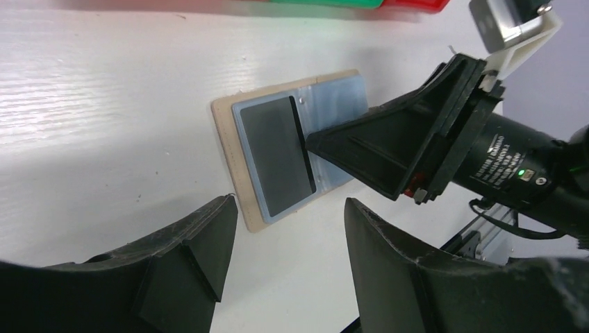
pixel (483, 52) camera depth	49.8 cm
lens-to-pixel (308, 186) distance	26.2 cm
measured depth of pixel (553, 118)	55.2 cm
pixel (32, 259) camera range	15.2 cm
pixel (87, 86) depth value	16.3 cm
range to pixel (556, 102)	54.3 cm
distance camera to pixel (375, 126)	21.3 cm
